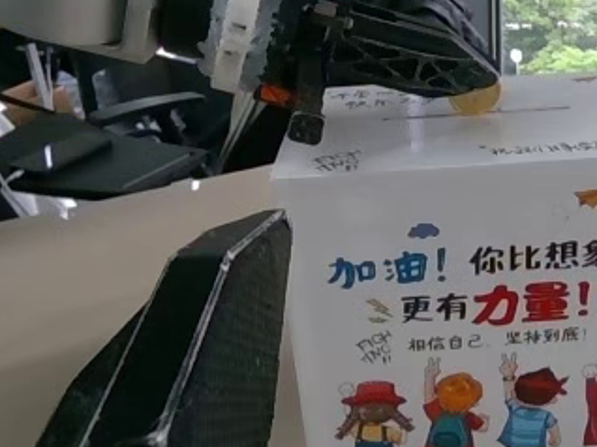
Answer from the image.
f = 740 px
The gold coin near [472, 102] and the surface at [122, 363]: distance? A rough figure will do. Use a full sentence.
The gold coin near [472, 102] and the surface at [122, 363] sit about 25 centimetres from each other.
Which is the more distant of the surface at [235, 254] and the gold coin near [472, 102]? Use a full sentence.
Between the surface at [235, 254] and the gold coin near [472, 102], the greater distance from the camera belongs to the gold coin near [472, 102].
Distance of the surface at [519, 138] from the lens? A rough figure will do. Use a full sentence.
The z-distance from the camera to the surface at [519, 138] is 27 centimetres.
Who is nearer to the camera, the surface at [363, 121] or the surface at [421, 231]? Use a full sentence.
In the comparison between the surface at [363, 121] and the surface at [421, 231], the closer to the camera is the surface at [421, 231].
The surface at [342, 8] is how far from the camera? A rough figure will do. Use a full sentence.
The surface at [342, 8] has a depth from the camera of 26 centimetres.
